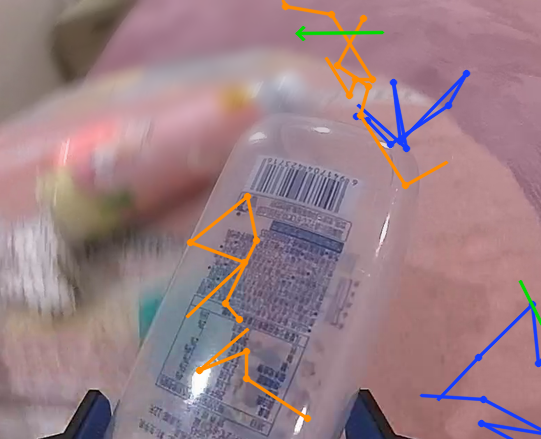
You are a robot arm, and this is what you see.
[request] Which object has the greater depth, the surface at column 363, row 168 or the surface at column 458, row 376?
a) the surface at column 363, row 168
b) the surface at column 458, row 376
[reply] b
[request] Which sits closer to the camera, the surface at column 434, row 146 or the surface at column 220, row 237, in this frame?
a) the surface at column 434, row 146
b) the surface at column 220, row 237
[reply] b
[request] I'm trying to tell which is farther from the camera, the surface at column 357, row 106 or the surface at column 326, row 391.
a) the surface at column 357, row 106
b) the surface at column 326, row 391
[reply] a
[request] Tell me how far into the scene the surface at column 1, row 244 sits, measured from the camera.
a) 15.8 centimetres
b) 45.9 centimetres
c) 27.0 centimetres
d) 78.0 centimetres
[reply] c
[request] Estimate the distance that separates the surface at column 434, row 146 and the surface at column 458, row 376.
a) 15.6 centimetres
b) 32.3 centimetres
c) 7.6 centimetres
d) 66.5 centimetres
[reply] a
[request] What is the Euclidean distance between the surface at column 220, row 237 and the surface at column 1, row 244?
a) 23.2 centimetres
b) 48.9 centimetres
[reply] a
